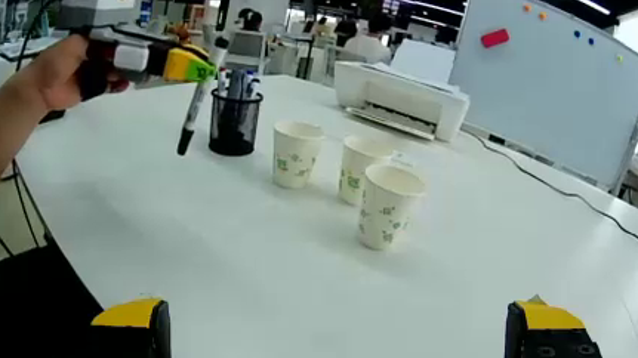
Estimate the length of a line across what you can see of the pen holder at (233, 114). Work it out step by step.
True size ≈ 9.3 cm
Opposite edges: (232, 156), (236, 99)
Size in pixels = √((236 − 232)² + (156 − 99)²) = 57 px
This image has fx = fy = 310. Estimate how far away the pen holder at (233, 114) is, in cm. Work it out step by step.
Distance = focal length × true size ÷ size in pixels = 310 × 9.3 ÷ 57 = 50.6 cm
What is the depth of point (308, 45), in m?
3.778
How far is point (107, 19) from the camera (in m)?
0.208
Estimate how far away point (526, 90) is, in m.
1.039
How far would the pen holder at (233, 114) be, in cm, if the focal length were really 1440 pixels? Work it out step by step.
Distance = focal length × true size ÷ size in pixels = 1440 × 9.3 ÷ 57 = 234.9 cm
